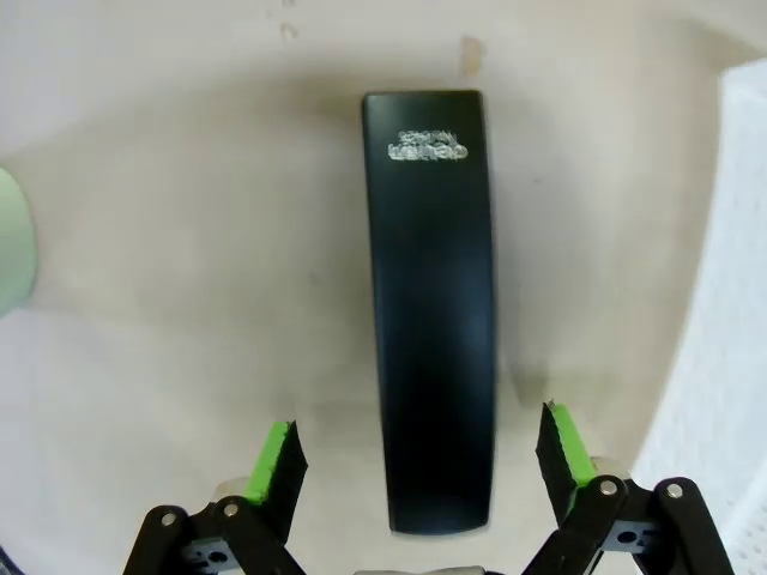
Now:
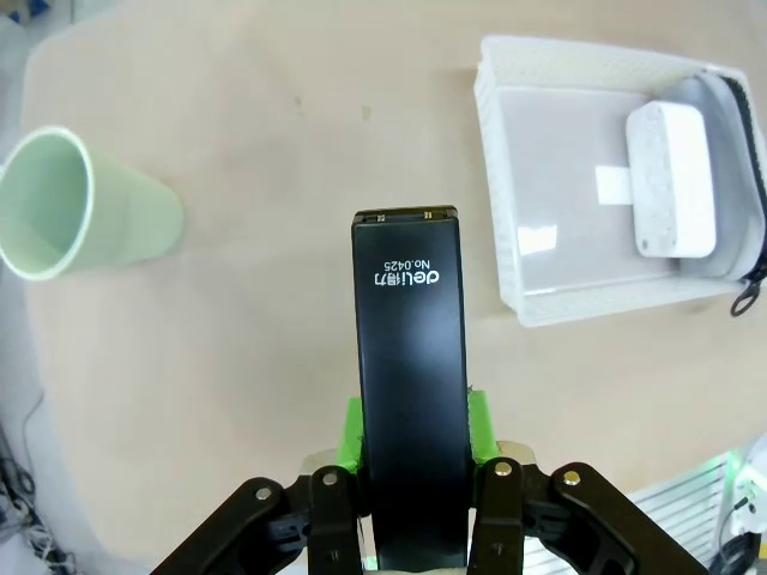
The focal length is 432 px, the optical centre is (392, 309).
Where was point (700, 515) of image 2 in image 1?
out of view
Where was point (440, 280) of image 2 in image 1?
moved
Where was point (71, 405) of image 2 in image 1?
out of view
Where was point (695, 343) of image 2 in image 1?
out of view
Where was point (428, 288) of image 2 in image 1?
moved
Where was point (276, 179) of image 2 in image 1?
[208, 193]
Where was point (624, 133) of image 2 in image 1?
out of view
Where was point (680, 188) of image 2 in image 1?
out of view
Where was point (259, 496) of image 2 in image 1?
on the gripper
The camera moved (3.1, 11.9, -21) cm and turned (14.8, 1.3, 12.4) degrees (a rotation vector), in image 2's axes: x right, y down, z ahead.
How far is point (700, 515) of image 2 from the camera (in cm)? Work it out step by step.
In image 1: out of view, so can't triangulate
Depth: about 57.7 cm
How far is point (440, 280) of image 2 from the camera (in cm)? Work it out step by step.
In image 1: it moved, so can't triangulate
Depth: about 11.1 cm
